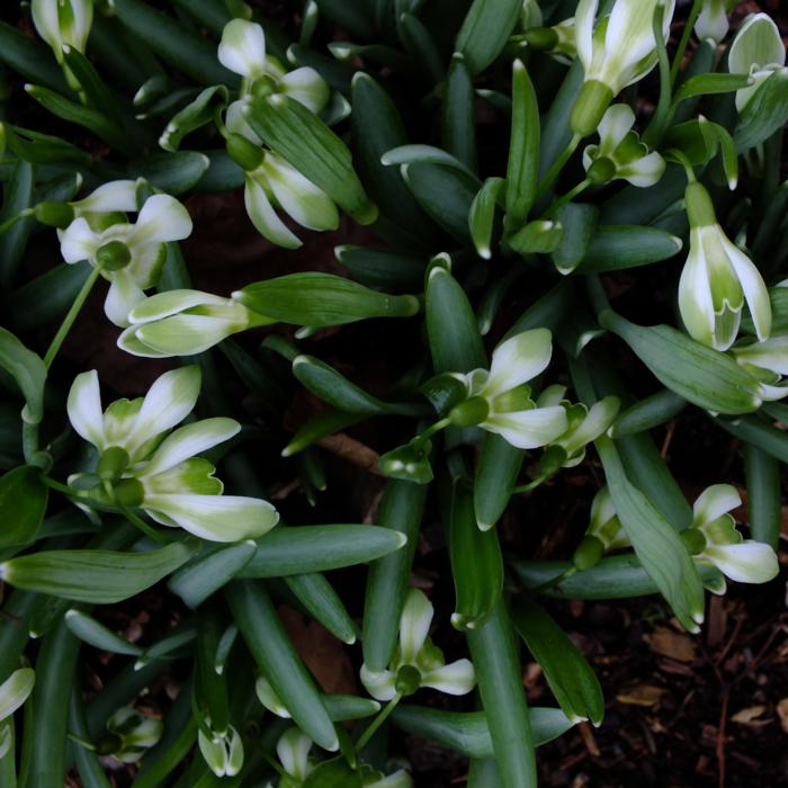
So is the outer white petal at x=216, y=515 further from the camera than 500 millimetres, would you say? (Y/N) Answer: N
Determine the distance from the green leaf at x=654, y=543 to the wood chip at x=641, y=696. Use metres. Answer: approximately 0.105 metres
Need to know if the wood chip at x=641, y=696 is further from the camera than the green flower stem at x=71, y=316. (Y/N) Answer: Y
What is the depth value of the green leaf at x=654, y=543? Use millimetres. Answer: approximately 263 millimetres
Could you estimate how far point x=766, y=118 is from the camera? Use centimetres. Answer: approximately 27.3 centimetres
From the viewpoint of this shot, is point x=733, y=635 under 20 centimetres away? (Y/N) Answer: N
